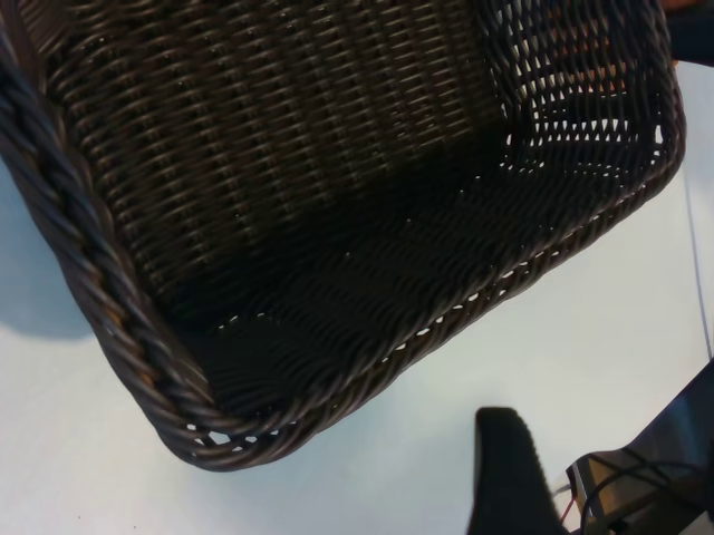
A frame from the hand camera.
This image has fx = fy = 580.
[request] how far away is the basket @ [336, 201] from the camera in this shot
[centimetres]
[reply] 27.6 centimetres
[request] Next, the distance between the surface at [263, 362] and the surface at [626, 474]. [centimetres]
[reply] 36.3 centimetres
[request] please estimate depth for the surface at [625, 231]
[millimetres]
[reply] 437 millimetres
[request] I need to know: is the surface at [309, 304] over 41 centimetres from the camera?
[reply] no
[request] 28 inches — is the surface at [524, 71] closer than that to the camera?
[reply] yes
